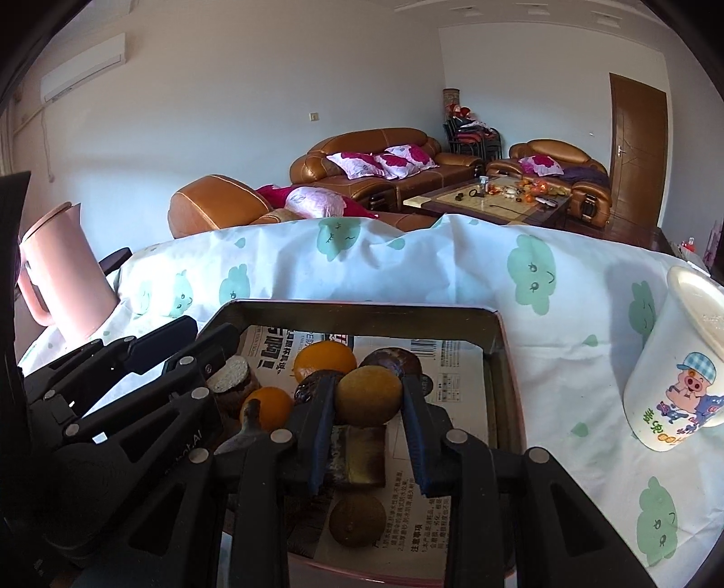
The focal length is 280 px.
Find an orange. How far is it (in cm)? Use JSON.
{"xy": [322, 354], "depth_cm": 16.7}
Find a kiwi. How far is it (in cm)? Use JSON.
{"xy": [358, 519], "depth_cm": 9.5}
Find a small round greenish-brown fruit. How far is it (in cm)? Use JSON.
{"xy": [368, 396], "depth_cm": 10.6}
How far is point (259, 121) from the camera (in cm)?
194.7
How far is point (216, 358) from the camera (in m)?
0.12
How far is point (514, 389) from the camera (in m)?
0.11
